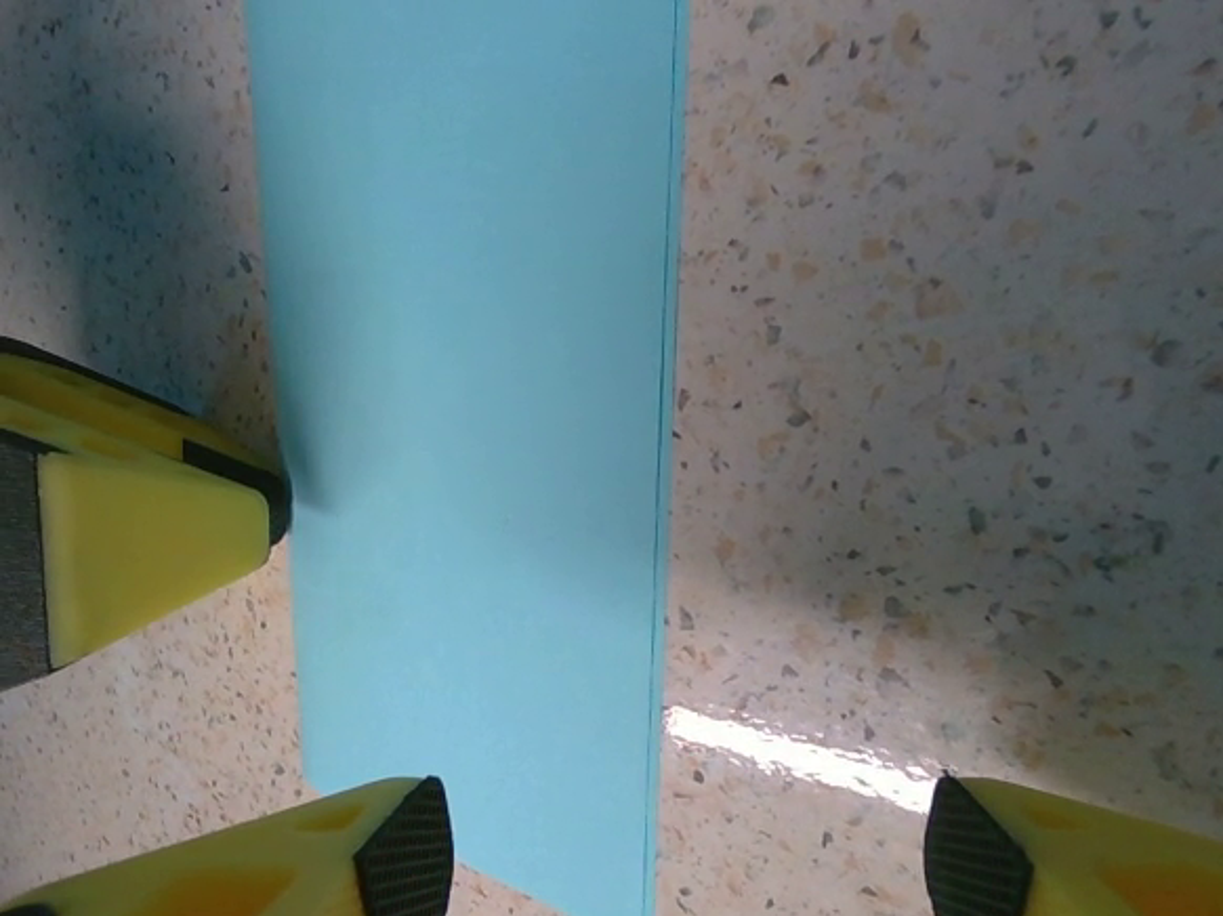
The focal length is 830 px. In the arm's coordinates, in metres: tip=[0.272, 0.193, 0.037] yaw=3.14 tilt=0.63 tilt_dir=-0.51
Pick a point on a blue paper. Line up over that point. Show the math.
Blue paper: at (473, 158)
Where the gripper would land: (800, 721)
Offset right in the picture ≈ -0.057 m
Offset up in the picture ≈ 0.084 m
Picture right, in the arm's axes = (cos(yaw), sin(yaw)) = (cos(3.14), sin(3.14)) = (-1.000, 0.002)
Picture up, in the arm's axes = (-sin(yaw), cos(yaw)) = (-0.002, -1.000)
Move = offset right × picture right + offset up × picture up = -0.057 × (-1.000, 0.002) + 0.084 × (-0.002, -1.000) = (0.057, -0.084) m
Target = tip + move = (0.272, 0.193) + (0.057, -0.084) = (0.329, 0.109) m
Length of the move = √(0.057² + (-0.084)²) = 0.102 m
Lined up to begin with (within 0.02 m)? 0.102 ≥ 0.02, so no
